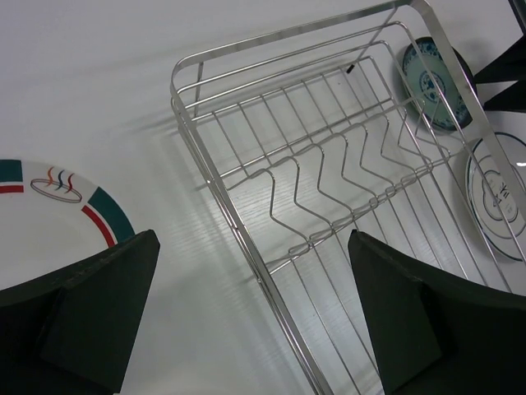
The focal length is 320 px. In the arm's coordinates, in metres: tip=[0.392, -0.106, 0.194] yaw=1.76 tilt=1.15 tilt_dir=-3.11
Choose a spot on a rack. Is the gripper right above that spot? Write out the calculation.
Rack: pixel (309, 136)
Spot straight below the gripper: (195, 260)
Offset right in the image ≈ 0.127 m
Offset up in the image ≈ 0.150 m
Image right, in the arm's axes = (cos(yaw), sin(yaw)) = (cos(1.76), sin(1.76)) = (-0.188, 0.982)
Image up, in the arm's axes = (-sin(yaw), cos(yaw)) = (-0.982, -0.188)
Move = offset right × image right + offset up × image up = 0.127 × (-0.188, 0.982) + 0.150 × (-0.982, -0.188) = (-0.171, 0.097) m
Target = tip + move = (0.392, -0.106) + (-0.171, 0.097) = (0.221, -0.009) m
Length of the move = √((-0.171)² + 0.097²) = 0.197 m
Lined up (within 0.02 m)? 0.197 ≥ 0.02, so no
